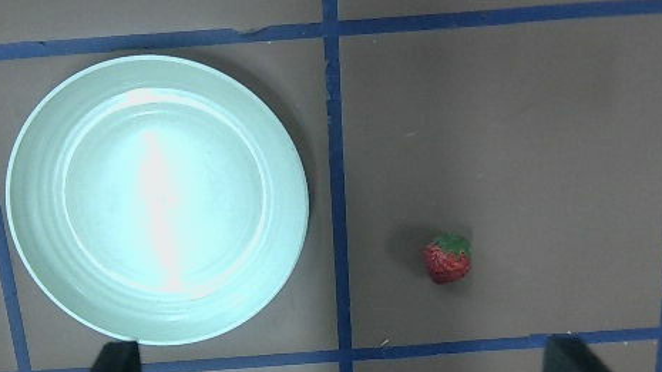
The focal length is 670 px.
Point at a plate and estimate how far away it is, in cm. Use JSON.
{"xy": [157, 186], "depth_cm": 45.2}
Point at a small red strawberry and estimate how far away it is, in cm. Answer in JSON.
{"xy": [447, 254], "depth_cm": 45.0}
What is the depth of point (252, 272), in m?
0.46
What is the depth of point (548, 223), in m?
0.47
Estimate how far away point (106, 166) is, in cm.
44.7
